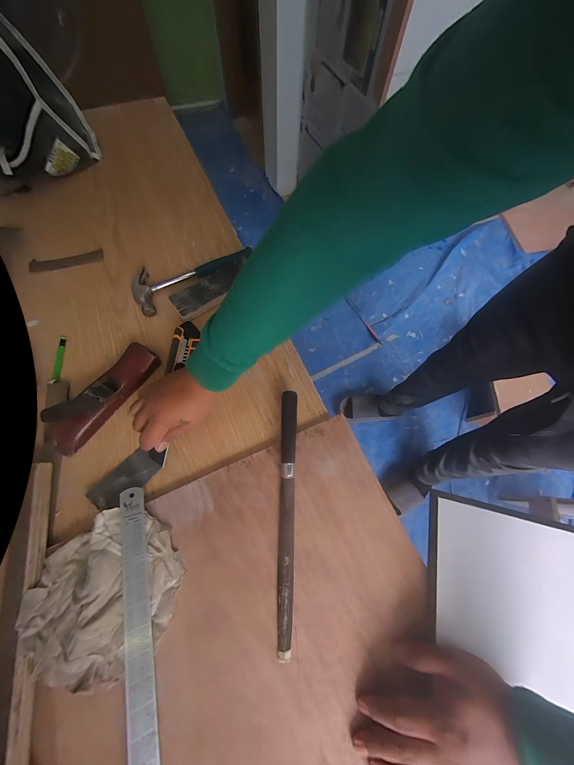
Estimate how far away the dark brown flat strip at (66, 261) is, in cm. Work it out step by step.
Endpoints: (28, 268), (104, 255)
Actual span ~ 16.0 cm
Apparent span = sqrt((104 - 28)**2 + (268 - 255)**2) = 77 px
Focal length ~ 250 px
Distance = focal length * actual span / apparent span = 250 * 16.0 / 77 = 51.9 cm
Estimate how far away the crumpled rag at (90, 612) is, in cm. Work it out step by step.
Endpoints: (168, 527), (35, 674)
Actual span ~ 23.9 cm
Apparent span = sqrt((168 - 35)**2 + (674 - 527)**2) = 198 px
Distance = focal length * actual span / apparent span = 250 * 23.9 / 198 = 30.2 cm
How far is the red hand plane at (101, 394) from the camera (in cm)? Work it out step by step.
Endpoints: (47, 443), (145, 346)
Actual span ~ 21.4 cm
Apparent span = sqrt((145 - 47)**2 + (443 - 346)**2) = 138 px
Distance = focal length * actual span / apparent span = 250 * 21.4 / 138 = 38.8 cm
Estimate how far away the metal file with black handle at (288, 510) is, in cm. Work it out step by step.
Endpoints: (288, 390), (283, 661)
Actual span ~ 37.6 cm
Apparent span = sqrt((288 - 283)**2 + (661 - 390)**2) = 271 px
Distance = focal length * actual span / apparent span = 250 * 37.6 / 271 = 34.7 cm
